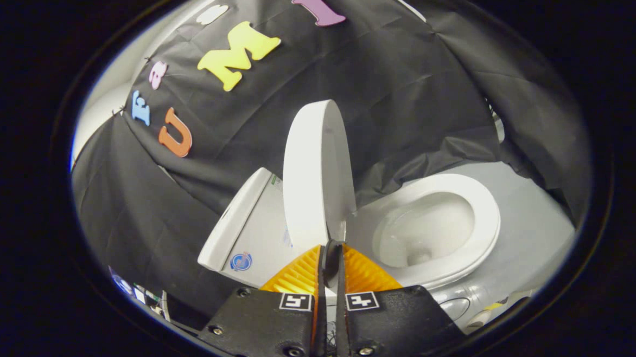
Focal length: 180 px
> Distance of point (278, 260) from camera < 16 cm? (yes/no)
no
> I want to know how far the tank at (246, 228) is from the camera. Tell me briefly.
36.2 cm from the camera.
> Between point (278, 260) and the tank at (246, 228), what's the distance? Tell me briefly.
Estimated: 11.6 cm.
